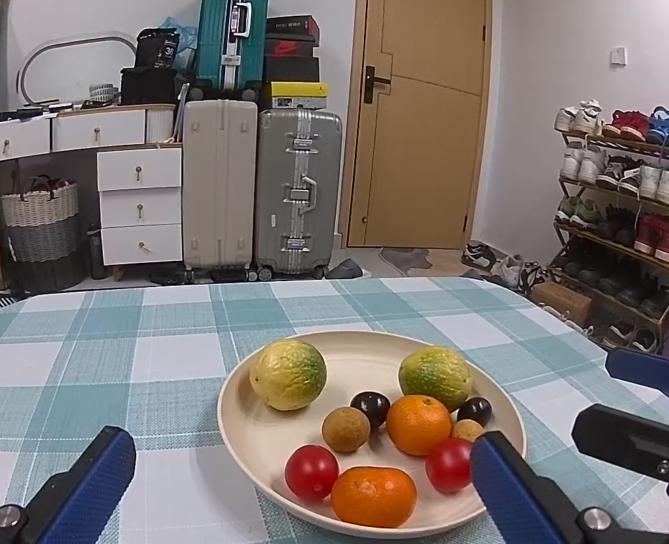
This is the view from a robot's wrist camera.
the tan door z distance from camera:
2.32 metres.
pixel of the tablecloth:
x=156, y=375
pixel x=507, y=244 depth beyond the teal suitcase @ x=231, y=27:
0.99 metres.
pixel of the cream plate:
x=247, y=427
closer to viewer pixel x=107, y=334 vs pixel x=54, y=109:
Pixel x=107, y=334.
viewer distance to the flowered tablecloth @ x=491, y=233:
Not found.
